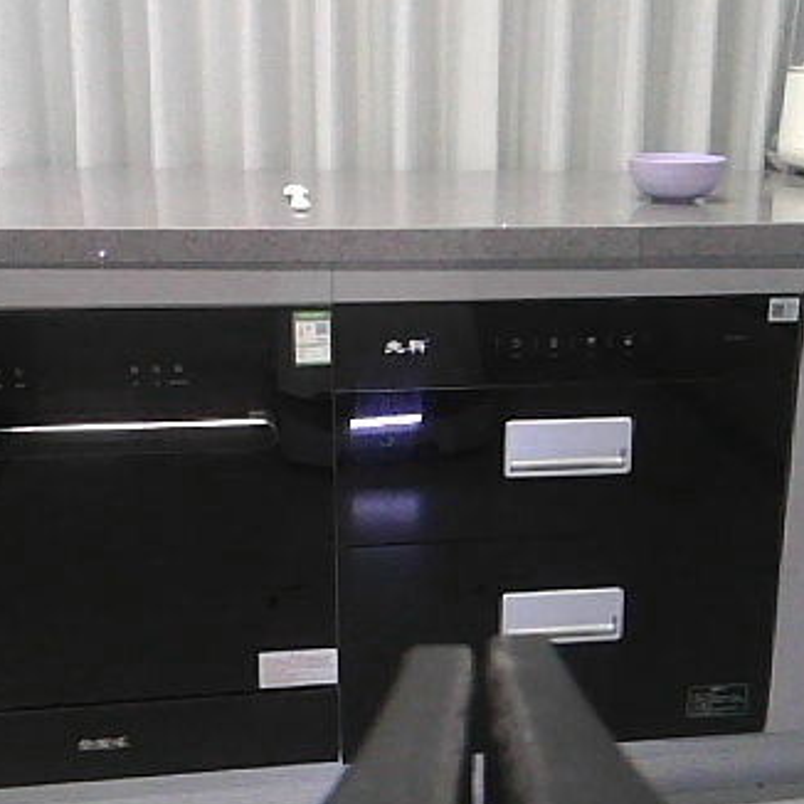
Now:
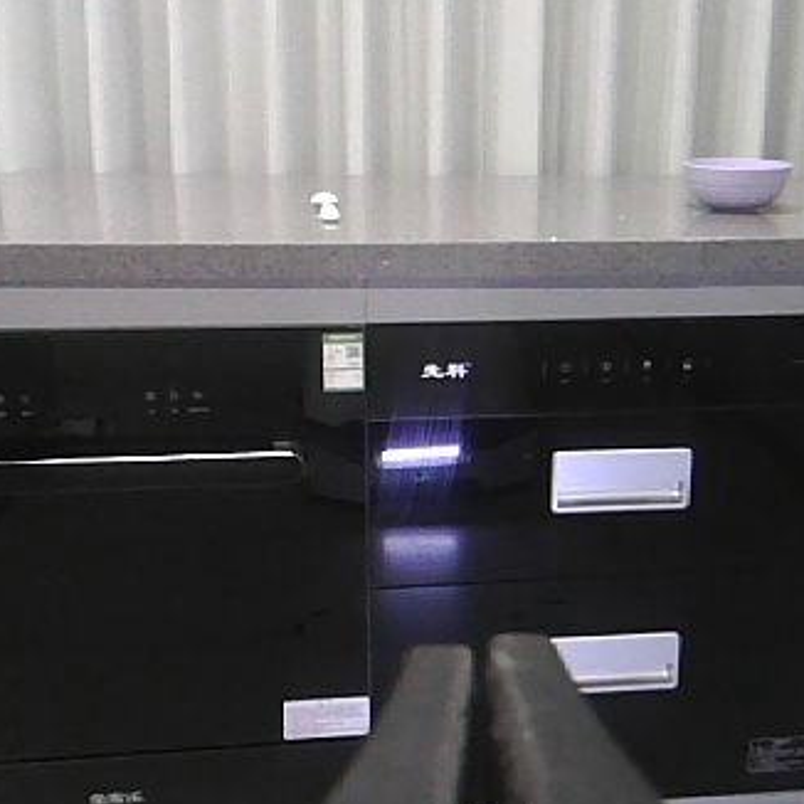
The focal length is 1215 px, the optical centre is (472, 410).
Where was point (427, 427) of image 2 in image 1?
[391, 398]
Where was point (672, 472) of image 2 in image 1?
[614, 439]
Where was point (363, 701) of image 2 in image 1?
[331, 653]
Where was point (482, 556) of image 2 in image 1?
[441, 516]
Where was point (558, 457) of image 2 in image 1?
[510, 425]
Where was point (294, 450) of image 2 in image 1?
[267, 418]
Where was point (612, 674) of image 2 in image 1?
[562, 627]
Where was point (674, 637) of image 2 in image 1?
[618, 592]
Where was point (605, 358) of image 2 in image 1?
[552, 335]
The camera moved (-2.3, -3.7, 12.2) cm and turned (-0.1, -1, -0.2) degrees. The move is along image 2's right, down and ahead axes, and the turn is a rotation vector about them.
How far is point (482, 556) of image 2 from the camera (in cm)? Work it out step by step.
In image 1: (441, 516)
Lens distortion: small
With the camera's turn undone = (441, 516) rotated by (0.1, 1, 0.2) degrees = (462, 514)
Parallax in y = 514 - 556 = -42 px
Pixels from centre = 514 - 410 = 104 px
Depth = (focal length × move down - pixels from centre × move ahead) / parallax = (1215 × (-3.7) - 104 × 12.2) / (-42) = (-4495.5 - 1268.8) / (-42) = -5764.3 / (-42) = 137.2 cm
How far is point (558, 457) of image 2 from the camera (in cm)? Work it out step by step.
In image 1: (510, 425)
Lens distortion: small
With the camera's turn undone = (510, 425) rotated by (0.1, 1, 0.2) degrees = (531, 423)
Parallax in y = 423 - 457 = -34 px
Pixels from centre = 423 - 410 = 13 px
Depth = (focal length × move down - pixels from centre × move ahead) / parallax = (1215 × (-3.7) - 13 × 12.2) / (-34) = (-4495.5 - 158.6) / (-34) = -4654.1 / (-34) = 136.9 cm
